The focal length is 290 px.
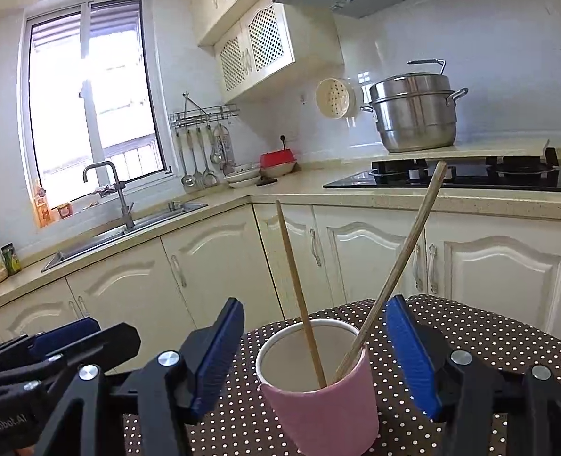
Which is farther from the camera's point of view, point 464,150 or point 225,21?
point 225,21

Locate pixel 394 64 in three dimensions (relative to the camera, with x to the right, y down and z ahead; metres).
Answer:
(0.500, -0.756, 1.110)

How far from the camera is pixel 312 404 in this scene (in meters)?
0.16

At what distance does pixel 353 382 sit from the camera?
0.16 m

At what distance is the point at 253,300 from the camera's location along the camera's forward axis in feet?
4.46

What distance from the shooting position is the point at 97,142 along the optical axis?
1.41 meters

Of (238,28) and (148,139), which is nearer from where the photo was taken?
(238,28)

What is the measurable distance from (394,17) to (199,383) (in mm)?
1467

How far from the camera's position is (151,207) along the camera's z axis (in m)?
1.57

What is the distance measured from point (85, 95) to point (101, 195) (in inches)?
26.23

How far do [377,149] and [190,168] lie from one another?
1084 millimetres

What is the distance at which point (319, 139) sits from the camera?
1641 millimetres

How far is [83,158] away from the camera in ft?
4.51

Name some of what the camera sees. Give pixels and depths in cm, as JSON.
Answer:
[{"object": "cup", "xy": [328, 412], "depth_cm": 16.2}]

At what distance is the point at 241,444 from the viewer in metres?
0.22

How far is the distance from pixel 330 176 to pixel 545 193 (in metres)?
0.90

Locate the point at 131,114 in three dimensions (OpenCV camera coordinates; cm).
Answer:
(-93.2, -68.5, 153.5)

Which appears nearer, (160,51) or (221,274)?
(221,274)
